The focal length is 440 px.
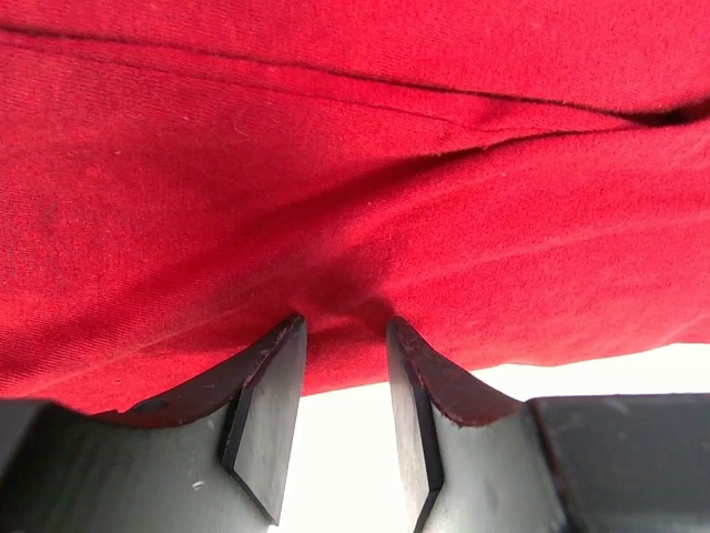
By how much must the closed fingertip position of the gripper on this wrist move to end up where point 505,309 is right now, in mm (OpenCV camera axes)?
(58, -3, 3)

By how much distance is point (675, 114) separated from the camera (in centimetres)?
12.6

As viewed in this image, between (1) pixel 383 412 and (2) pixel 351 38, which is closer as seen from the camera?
(2) pixel 351 38

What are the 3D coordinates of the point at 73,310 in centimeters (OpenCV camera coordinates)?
(-7.5, 1.0, 11.4)

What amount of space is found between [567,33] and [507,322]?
0.093 m

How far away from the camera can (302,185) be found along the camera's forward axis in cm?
11.2

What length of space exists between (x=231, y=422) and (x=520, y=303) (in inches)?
4.31

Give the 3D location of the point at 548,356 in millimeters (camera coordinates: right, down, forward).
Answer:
(80, 35, 181)

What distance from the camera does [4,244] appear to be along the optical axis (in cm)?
10.3

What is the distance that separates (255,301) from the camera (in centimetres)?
12.9

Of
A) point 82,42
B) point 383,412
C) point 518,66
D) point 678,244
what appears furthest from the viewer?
point 383,412

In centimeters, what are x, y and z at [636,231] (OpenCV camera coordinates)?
(9.4, -1.4, 14.5)

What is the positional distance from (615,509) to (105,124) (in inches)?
4.27

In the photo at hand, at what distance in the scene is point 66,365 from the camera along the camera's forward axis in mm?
120

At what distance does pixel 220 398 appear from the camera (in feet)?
0.267

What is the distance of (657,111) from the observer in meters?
0.125

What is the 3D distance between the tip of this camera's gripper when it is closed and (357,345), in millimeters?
11

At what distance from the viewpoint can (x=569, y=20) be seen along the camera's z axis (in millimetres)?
101

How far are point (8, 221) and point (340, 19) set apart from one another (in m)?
0.089

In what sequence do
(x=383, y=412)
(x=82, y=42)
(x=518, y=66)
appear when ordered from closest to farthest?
(x=82, y=42) < (x=518, y=66) < (x=383, y=412)

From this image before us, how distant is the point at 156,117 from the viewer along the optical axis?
0.309 ft

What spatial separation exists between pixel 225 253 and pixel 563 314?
12.4cm

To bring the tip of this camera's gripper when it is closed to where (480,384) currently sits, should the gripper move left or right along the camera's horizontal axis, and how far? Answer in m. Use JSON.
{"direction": "right", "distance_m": 0.031}

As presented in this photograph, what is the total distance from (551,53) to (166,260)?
11.1 centimetres

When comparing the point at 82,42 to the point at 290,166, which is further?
the point at 290,166

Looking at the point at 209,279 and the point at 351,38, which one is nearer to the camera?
the point at 351,38

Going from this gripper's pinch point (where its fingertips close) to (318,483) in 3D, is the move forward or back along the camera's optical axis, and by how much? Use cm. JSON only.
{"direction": "forward", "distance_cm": 6.4}
